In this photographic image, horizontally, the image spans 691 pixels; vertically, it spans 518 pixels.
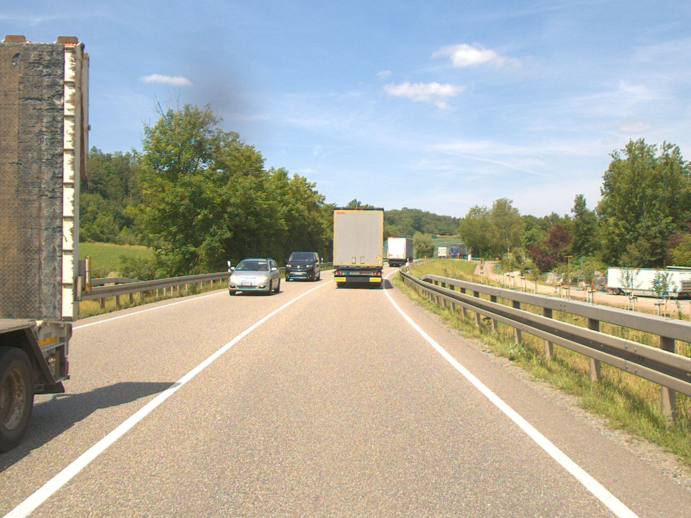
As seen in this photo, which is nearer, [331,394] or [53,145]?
[53,145]

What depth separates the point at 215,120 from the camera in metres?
54.3

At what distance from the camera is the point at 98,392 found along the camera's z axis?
813 cm

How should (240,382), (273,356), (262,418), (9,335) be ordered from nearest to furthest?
(9,335), (262,418), (240,382), (273,356)

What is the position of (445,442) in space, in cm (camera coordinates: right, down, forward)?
(85, 149, 611)

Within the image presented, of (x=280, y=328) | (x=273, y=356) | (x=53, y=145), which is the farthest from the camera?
(x=280, y=328)

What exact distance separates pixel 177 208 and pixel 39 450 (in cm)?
4865

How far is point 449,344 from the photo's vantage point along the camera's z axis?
13258mm

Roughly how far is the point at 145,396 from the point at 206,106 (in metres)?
46.7

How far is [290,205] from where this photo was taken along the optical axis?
70.8m

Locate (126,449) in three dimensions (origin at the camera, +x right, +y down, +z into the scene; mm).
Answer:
(-1786, 1474, 5830)

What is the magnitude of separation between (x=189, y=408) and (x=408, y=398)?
2.39m

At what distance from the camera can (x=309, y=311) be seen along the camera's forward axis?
2126 cm

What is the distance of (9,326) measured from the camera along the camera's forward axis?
5847 millimetres

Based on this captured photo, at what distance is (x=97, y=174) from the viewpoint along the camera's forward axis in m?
7.52

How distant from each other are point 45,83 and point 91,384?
3.40m

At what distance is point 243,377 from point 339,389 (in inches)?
60.5

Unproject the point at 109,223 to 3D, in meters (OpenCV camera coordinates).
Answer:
(-2.51, -0.36, 7.60)

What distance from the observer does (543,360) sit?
10.7m

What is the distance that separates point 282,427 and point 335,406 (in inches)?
45.5

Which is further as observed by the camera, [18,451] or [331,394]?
[331,394]

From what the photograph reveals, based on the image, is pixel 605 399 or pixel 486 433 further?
pixel 605 399

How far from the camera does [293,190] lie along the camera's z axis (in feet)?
235
